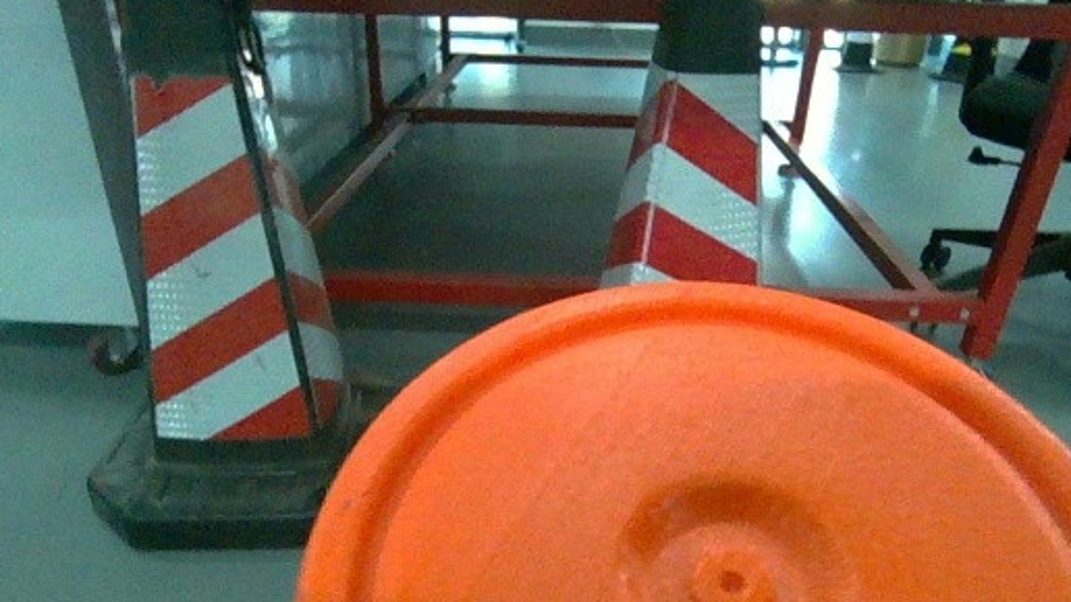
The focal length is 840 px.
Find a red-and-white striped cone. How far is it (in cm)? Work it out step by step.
Location: (245, 430)
Edge pixels: (218, 544), (248, 7)
Span in the image = √((248 − 218)² + (544 − 7)²) = 538 px
Physical span ≈ 58.2 cm
Depth = focal length × physical span / span in the image = 840 × 58.2 / 538 = 90.9 cm
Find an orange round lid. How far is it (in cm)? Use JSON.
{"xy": [706, 596], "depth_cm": 7.2}
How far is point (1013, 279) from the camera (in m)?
1.31
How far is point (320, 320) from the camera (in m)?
1.02
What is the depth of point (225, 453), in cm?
99.0
